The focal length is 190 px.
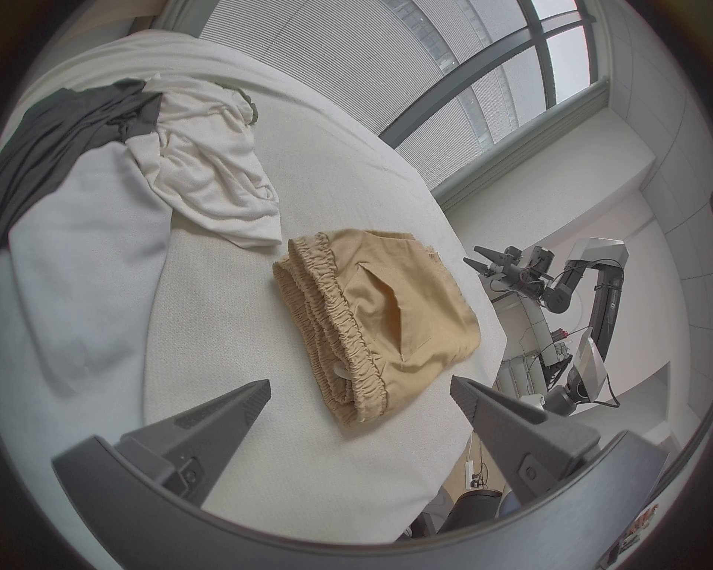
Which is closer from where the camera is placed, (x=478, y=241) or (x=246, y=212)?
(x=246, y=212)

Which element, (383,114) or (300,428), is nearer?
(300,428)

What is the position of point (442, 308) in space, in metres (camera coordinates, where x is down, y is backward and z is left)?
(0.047, -0.371, -0.176)

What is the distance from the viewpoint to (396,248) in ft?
1.023

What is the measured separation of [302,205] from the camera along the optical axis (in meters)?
0.237

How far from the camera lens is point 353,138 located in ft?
1.844

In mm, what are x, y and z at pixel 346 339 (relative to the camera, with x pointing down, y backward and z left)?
(38, -130, 6)

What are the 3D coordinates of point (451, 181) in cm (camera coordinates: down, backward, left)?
(-93.4, -149.9, -86.0)

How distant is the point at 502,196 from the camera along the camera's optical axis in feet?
4.891

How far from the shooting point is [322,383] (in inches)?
5.69

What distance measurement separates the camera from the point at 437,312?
14.21 inches

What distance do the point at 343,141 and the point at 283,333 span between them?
21.57 inches

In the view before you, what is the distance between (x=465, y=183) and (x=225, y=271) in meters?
1.985

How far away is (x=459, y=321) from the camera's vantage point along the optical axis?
0.386m

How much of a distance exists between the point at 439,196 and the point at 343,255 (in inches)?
70.93

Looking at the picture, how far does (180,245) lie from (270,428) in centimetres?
15.0

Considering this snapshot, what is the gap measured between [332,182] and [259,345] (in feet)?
0.971

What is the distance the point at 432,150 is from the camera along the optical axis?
1.263 m

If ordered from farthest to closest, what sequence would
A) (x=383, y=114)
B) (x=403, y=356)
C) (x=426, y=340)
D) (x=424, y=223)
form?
(x=383, y=114), (x=424, y=223), (x=426, y=340), (x=403, y=356)

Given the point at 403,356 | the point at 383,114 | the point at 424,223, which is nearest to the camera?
the point at 403,356

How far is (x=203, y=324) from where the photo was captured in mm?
109

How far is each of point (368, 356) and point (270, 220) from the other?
6.30 inches

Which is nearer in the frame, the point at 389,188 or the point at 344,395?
the point at 344,395
